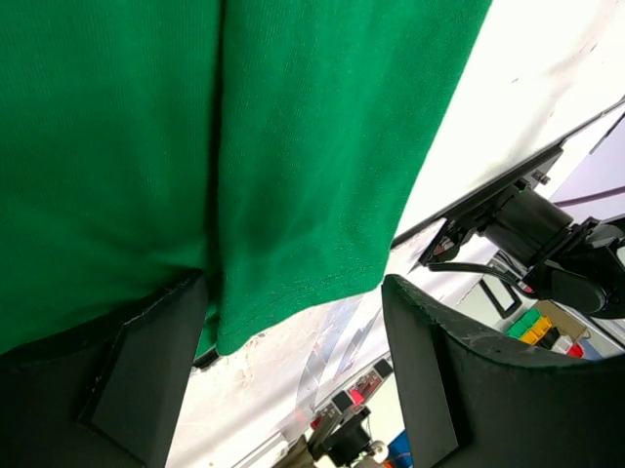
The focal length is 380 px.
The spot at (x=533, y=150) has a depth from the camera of 13.8 inches.
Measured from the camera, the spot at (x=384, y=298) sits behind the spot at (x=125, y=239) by 1.3 inches.
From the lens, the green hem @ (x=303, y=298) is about 7.9 inches away.
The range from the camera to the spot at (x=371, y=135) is 6.1 inches.
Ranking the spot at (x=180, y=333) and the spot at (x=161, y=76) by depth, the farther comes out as the spot at (x=180, y=333).
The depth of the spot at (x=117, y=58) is 3.0 inches.
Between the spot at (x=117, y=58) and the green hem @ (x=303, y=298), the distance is 5.7 inches.
